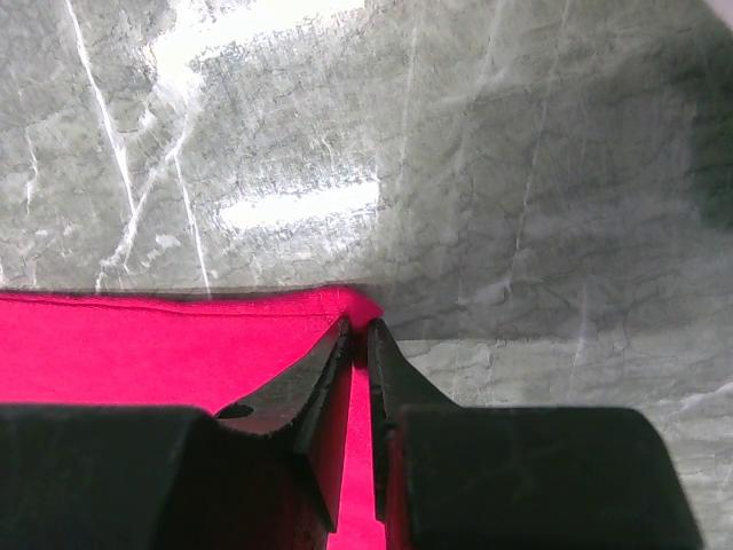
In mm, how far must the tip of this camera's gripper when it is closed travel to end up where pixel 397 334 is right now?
13

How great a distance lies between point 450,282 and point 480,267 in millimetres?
10

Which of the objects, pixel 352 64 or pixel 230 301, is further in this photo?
pixel 230 301

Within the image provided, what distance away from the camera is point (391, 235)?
129 millimetres

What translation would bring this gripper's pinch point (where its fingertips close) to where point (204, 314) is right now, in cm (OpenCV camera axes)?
(-5.7, -0.3, 1.3)

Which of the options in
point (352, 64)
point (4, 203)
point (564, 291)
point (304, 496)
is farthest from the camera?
point (4, 203)

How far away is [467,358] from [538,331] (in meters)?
0.025

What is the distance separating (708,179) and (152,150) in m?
0.145

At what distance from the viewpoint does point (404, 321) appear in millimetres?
146

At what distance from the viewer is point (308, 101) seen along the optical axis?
0.113 metres

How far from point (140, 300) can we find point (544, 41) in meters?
0.155

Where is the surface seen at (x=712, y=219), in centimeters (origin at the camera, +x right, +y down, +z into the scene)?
(8.1, -1.3, 10.7)

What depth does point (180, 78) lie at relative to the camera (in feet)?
0.382

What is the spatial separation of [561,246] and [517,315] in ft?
0.085

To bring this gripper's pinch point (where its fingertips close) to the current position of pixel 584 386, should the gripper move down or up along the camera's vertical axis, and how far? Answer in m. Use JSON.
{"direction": "down", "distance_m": 0.018}

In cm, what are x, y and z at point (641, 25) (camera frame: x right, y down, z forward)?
(5.3, -4.9, 8.9)

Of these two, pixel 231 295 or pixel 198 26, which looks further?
pixel 231 295

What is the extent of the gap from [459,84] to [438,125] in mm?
11

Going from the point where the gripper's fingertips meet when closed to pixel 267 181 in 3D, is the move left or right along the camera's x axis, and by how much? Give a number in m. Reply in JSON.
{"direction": "left", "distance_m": 0.026}

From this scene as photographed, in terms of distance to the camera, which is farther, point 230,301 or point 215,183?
point 230,301

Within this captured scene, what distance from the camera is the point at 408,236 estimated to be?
128mm

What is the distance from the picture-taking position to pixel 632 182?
10.7cm

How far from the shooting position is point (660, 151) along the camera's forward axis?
3.99 inches

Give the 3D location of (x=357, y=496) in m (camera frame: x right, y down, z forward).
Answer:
(-0.008, 0.102, 0.204)

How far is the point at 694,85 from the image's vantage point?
0.305 ft

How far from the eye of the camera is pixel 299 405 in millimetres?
81

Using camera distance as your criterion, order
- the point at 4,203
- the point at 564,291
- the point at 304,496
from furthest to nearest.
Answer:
the point at 4,203 → the point at 564,291 → the point at 304,496
